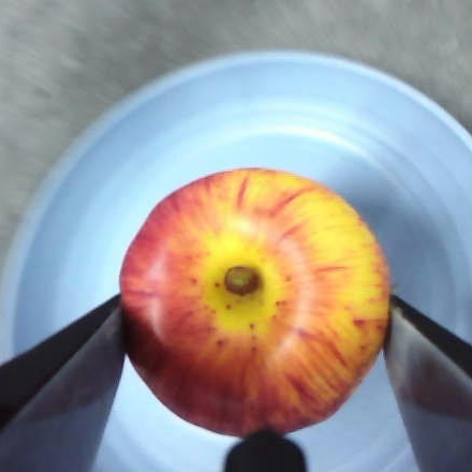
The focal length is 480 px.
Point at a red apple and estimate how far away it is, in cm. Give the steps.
Location: (255, 295)
Edges: (125, 313), (388, 289)
Size in pixels = sqrt((388 - 125)**2 + (313 - 289)**2) = 264 px
True size ~ 6.4 cm
Distance from the camera = focal length * true size / size in pixels = 480 * 6.4 / 264 = 11.6 cm
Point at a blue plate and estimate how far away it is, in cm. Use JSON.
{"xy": [443, 172], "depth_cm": 19.1}
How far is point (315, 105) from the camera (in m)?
0.221
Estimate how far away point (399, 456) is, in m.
0.176
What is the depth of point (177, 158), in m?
0.238
